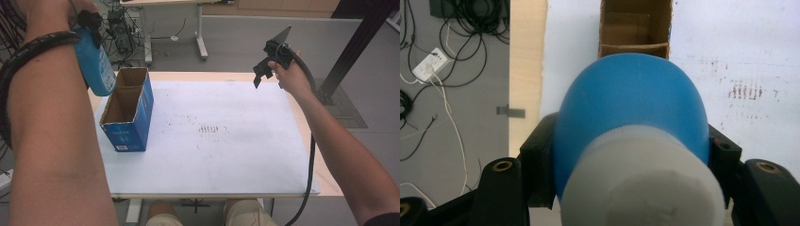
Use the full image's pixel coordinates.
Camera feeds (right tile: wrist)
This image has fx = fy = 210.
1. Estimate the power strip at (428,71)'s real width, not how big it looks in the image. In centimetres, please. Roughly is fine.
about 11 cm
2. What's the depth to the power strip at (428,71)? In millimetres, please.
about 1212 mm
